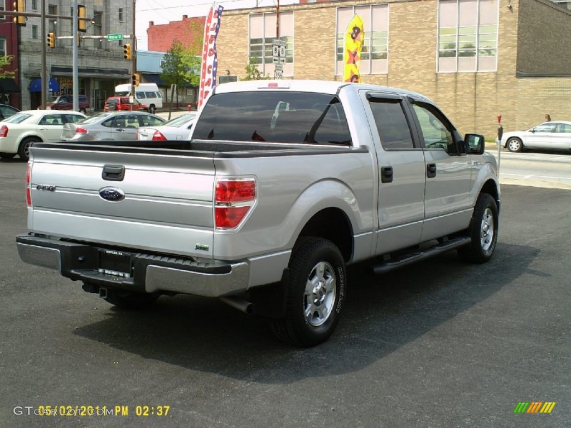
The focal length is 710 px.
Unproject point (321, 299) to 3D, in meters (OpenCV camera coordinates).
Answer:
(0.27, 0.65, 5.43)

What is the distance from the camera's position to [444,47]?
42969 mm

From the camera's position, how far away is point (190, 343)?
17.7 ft

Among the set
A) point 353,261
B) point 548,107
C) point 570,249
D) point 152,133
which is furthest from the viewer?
point 548,107

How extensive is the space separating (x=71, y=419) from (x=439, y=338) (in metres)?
2.87

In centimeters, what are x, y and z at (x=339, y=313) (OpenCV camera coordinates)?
(42, 78, 558)

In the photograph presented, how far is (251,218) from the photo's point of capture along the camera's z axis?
15.3 ft

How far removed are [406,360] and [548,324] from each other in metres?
1.69

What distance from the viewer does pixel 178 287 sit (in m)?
4.66

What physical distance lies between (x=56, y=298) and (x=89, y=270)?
5.49 ft

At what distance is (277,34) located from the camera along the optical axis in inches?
1730

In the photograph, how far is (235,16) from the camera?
5075 centimetres

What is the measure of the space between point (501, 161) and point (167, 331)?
22.5 meters

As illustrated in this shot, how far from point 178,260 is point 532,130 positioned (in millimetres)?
29985

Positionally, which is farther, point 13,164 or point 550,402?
point 13,164

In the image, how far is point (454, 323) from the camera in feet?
19.6

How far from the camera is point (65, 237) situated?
5.29 meters

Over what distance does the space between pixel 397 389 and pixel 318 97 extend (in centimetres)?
283

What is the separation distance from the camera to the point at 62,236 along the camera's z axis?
208 inches

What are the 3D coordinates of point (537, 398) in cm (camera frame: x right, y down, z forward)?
(157, 115, 444)

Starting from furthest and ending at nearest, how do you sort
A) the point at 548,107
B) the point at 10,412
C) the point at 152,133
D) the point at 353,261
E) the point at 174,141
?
the point at 548,107 > the point at 152,133 > the point at 174,141 > the point at 353,261 > the point at 10,412

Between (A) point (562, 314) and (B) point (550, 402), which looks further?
(A) point (562, 314)

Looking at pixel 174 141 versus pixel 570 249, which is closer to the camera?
pixel 174 141
